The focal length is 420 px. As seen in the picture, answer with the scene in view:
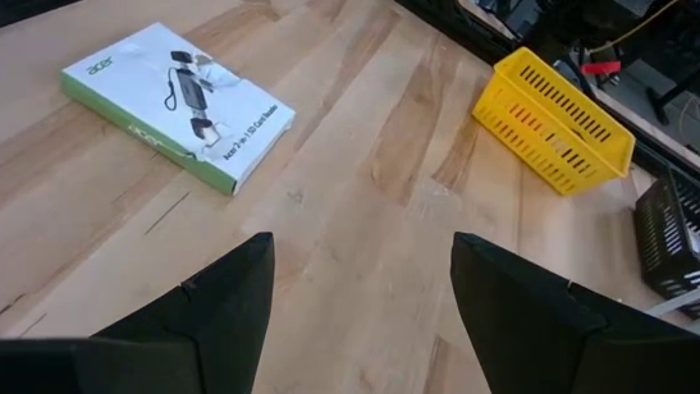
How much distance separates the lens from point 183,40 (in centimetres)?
27.5

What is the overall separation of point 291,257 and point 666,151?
59.6cm

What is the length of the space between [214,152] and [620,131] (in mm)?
417

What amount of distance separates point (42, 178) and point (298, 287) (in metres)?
0.14

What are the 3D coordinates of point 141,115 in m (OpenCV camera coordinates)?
(-0.115, -0.045, 0.223)

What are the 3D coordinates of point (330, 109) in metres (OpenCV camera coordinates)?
(-0.016, -0.070, 0.331)

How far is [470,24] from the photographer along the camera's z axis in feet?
1.72

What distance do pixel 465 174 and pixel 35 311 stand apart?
308mm

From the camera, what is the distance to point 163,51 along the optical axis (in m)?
0.26

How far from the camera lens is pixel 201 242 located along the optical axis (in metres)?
0.21

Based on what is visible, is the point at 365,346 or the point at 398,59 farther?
the point at 398,59

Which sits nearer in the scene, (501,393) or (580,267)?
(501,393)

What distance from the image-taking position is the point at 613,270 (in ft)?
1.24

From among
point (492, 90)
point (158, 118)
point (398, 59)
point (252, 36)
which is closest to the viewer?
point (158, 118)

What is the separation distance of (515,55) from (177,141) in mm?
361

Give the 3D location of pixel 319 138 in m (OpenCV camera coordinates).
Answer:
(-0.023, -0.043, 0.303)

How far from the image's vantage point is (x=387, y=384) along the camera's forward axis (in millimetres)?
216

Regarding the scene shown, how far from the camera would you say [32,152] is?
198 mm

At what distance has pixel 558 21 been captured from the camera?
487 mm

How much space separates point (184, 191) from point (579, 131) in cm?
42.8

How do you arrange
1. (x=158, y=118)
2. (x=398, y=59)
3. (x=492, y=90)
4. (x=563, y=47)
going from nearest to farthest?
(x=158, y=118), (x=492, y=90), (x=398, y=59), (x=563, y=47)

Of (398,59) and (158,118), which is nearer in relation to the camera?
(158,118)

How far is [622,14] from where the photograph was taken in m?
0.44
